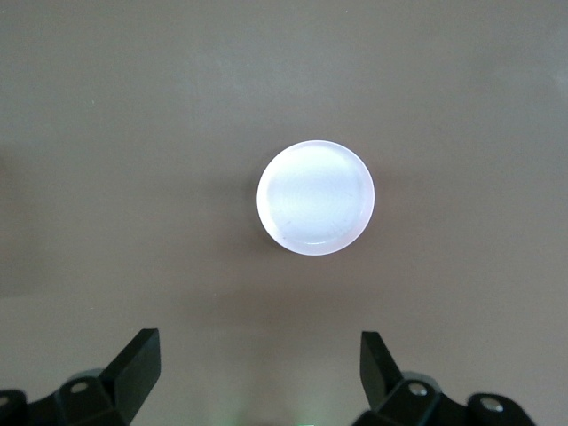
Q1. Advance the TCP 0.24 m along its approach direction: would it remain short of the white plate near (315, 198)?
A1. Yes

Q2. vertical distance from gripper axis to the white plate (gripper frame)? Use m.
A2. Up 0.040 m

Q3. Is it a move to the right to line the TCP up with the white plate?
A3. Yes

